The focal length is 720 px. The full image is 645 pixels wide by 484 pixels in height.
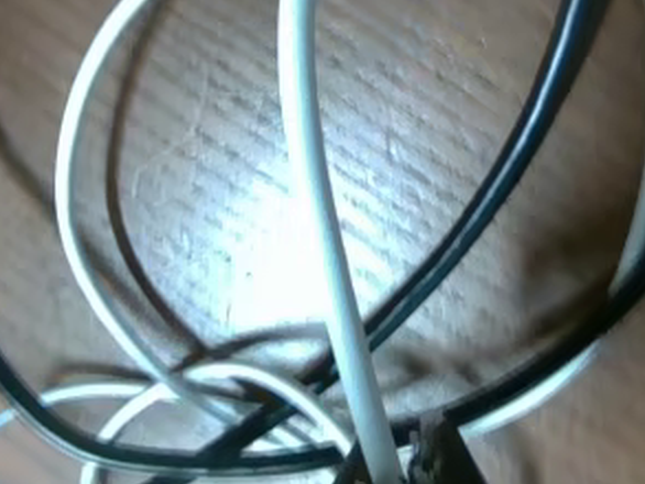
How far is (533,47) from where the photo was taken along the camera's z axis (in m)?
0.105

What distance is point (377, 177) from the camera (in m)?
0.120

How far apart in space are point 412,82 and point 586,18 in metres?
0.028

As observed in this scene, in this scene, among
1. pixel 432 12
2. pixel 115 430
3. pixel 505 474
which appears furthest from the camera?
pixel 115 430

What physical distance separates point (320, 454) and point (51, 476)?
0.071m

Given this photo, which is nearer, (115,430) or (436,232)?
(436,232)

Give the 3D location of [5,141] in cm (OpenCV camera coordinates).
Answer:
(-6.1, -1.9, 14.4)

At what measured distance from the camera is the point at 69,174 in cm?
13.9

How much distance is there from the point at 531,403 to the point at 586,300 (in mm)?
21

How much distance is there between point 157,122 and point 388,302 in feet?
0.172

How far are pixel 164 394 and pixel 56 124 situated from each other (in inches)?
2.26

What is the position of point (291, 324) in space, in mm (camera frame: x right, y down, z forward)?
(-5, 16, 136)

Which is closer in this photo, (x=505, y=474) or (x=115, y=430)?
(x=505, y=474)

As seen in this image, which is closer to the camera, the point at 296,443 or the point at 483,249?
the point at 483,249

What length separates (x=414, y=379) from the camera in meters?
0.131

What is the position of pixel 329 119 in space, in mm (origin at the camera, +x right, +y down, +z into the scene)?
(1, -20, 120)

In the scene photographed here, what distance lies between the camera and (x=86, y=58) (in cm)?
13.0

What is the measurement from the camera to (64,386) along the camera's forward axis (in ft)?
0.527

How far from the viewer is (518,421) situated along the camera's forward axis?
0.415 ft

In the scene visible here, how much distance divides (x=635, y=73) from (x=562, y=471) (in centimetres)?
7.2

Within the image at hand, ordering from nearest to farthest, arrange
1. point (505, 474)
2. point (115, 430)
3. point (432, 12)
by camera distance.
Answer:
point (432, 12) → point (505, 474) → point (115, 430)

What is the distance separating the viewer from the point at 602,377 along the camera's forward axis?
0.118 meters

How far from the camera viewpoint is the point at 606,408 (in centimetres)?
12.0
